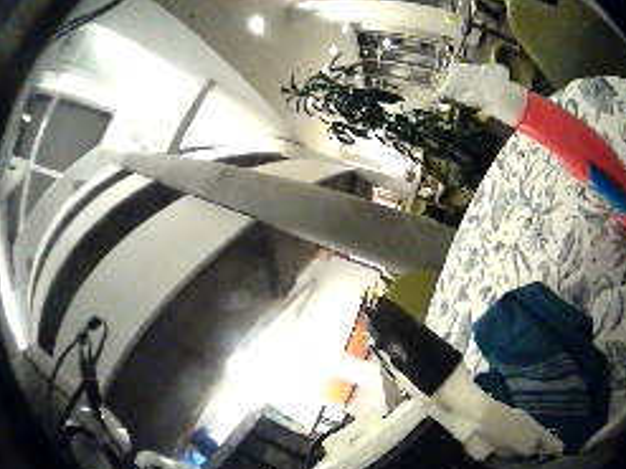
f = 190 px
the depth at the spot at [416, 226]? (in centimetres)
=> 164.8cm.
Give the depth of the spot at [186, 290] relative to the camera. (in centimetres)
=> 157.0cm.
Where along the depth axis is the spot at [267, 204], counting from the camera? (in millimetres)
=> 2181mm.
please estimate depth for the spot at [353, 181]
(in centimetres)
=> 473.4cm.
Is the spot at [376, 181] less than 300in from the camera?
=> Yes.
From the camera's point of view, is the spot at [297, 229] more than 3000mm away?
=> No.
